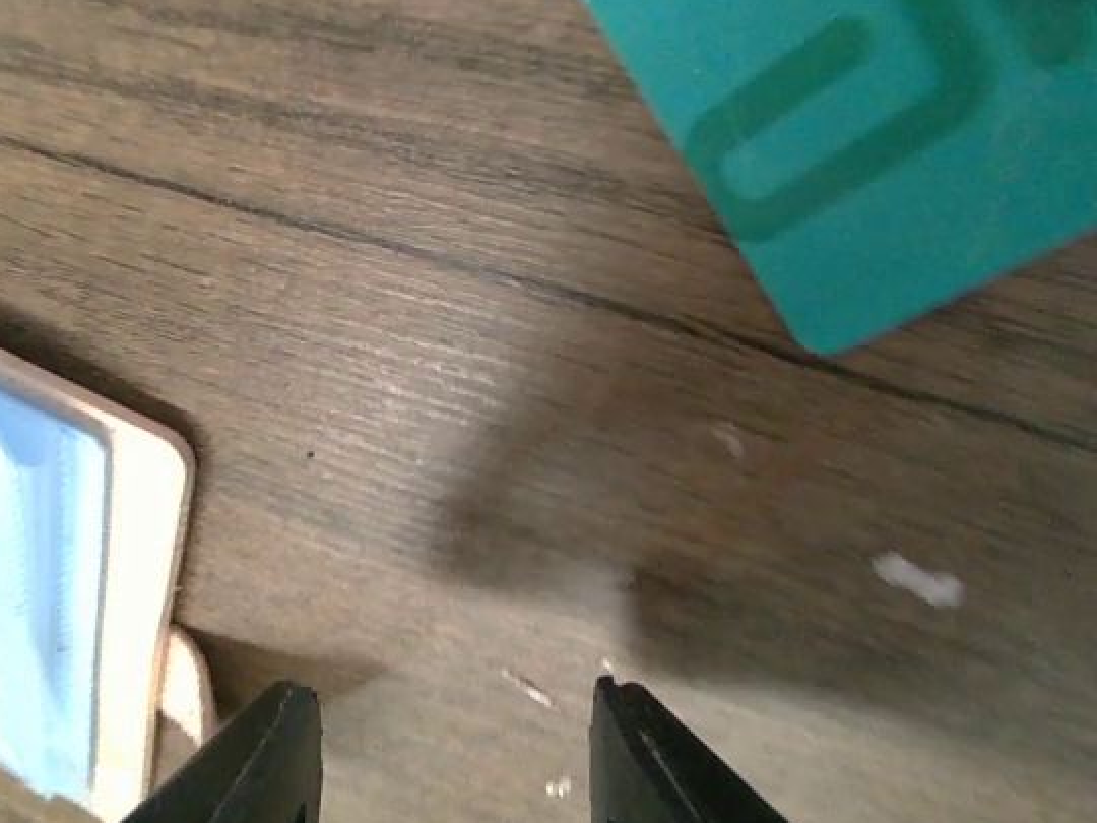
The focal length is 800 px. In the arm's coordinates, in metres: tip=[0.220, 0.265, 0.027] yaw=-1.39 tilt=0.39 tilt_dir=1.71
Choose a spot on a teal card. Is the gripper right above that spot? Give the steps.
Teal card: pixel (854, 139)
Going straight down, the gripper lands at: (505, 640)
Error right in the image: about 0.031 m
Error up in the image: about 0.066 m
Image right, in the arm's axes = (cos(yaw), sin(yaw)) = (cos(-1.39), sin(-1.39)) = (0.180, -0.984)
Image up, in the arm's axes = (-sin(yaw), cos(yaw)) = (0.984, 0.180)
Move = error right * image right + error up * image up = 0.031 * (0.180, -0.984) + 0.066 * (0.984, 0.180) = (0.071, -0.019) m
New position = tip + move = (0.220, 0.265) + (0.071, -0.019) = (0.291, 0.246) m
Length of the move = sqrt(0.071^2 + (-0.019)^2) = 0.073 m
Lined up (within 0.02 m)? 0.073 >= 0.02, so no
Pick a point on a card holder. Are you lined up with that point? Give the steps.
Card holder: pixel (133, 545)
Going straight down, the gripper lands at: (505, 640)
Error right in the image: about -0.062 m
Error up in the image: about 0.003 m
Image right, in the arm's axes = (cos(yaw), sin(yaw)) = (cos(-1.39), sin(-1.39)) = (0.180, -0.984)
Image up, in the arm's axes = (-sin(yaw), cos(yaw)) = (0.984, 0.180)
Move = error right * image right + error up * image up = -0.062 * (0.180, -0.984) + 0.003 * (0.984, 0.180) = (-0.008, 0.062) m
New position = tip + move = (0.220, 0.265) + (-0.008, 0.062) = (0.212, 0.327) m
Length of the move = sqrt((-0.008)^2 + 0.062^2) = 0.063 m
Lined up (within 0.02 m)? 0.063 >= 0.02, so no
